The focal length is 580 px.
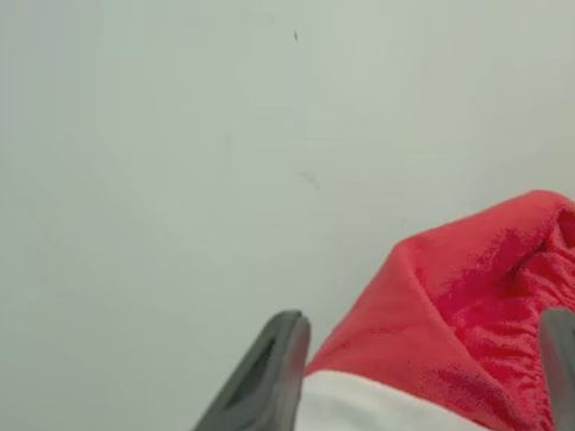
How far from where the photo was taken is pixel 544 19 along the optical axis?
86.3 cm

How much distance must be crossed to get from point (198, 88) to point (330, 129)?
0.560ft

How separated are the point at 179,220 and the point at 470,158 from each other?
45.3 cm

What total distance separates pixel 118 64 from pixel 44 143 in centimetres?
9.8

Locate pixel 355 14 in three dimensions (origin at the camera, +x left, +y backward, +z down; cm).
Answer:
(-8.2, -70.4, -23.4)

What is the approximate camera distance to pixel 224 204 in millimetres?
687

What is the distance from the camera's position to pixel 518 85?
87.8 centimetres

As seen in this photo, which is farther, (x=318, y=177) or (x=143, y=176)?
(x=318, y=177)

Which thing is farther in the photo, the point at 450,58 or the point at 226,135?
the point at 450,58

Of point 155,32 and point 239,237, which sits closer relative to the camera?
point 155,32

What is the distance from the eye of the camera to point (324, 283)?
79.2cm

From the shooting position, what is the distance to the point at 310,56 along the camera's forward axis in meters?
0.689

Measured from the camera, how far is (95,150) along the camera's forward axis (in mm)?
604

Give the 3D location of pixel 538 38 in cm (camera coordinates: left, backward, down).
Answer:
(-38.4, -86.8, -27.6)

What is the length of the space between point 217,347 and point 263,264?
11.6cm

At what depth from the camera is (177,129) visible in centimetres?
63.7

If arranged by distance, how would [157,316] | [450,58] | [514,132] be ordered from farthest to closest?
[514,132]
[450,58]
[157,316]

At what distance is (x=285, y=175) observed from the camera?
0.715 metres

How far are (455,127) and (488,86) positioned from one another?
85 mm

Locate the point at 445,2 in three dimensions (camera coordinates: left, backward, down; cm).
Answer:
(-20.6, -76.2, -27.7)

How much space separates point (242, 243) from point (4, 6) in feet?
1.042

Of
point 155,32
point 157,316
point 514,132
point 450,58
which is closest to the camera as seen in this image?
point 155,32

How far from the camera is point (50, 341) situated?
0.628 meters
